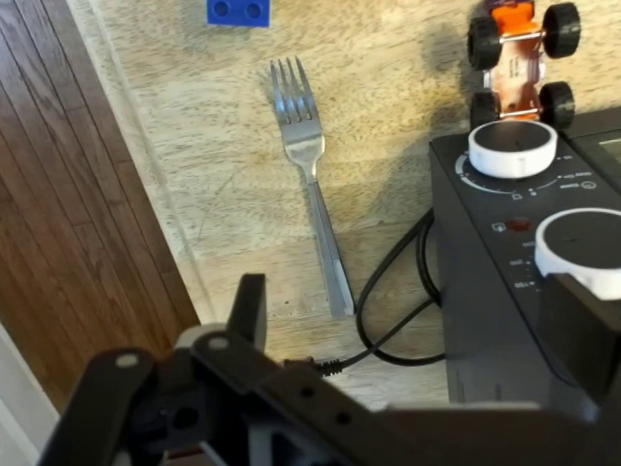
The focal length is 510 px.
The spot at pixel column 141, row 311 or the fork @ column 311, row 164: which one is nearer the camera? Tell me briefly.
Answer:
the fork @ column 311, row 164
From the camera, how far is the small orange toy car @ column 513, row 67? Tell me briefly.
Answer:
Around 0.294 m.
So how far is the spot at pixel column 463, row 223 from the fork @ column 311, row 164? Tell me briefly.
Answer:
Approximately 0.116 m.
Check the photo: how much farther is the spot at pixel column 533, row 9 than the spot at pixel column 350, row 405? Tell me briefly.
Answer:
Around 0.192 m deeper.
